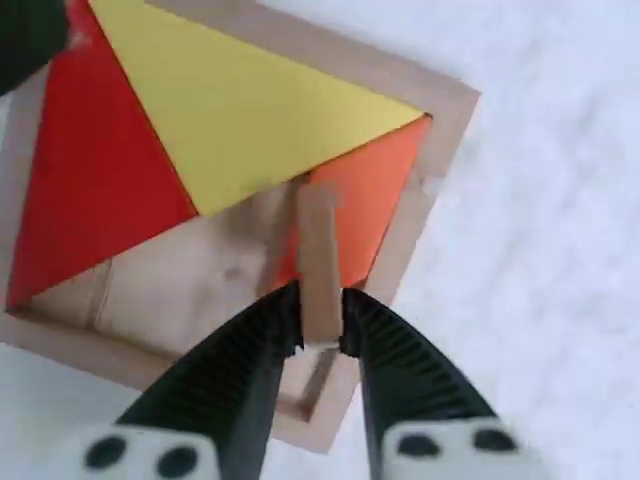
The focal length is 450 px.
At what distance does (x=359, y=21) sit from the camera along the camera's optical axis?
12.3 cm

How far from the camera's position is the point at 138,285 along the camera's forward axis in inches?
5.50

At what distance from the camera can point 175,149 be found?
12.3cm

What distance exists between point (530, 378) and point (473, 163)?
7.4 cm

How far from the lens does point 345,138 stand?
12.1 cm

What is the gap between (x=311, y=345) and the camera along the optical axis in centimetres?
11.7

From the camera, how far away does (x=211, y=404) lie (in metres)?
0.087

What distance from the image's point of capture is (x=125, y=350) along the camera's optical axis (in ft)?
0.467

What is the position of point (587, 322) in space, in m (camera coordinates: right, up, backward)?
(0.082, -0.026, -0.144)

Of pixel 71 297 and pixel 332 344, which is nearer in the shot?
pixel 332 344

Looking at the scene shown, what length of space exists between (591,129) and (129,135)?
0.129 metres

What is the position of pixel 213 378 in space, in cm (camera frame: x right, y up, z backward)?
(-2.4, -2.8, -9.3)

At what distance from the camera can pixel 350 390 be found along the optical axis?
0.144 meters

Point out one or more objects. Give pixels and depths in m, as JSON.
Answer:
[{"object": "tray", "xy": [437, 164], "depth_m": 0.123}]

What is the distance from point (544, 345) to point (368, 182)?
0.262ft

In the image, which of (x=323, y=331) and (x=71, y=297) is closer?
(x=323, y=331)

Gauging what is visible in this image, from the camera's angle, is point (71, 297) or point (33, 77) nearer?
point (33, 77)

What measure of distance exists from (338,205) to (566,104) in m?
0.070
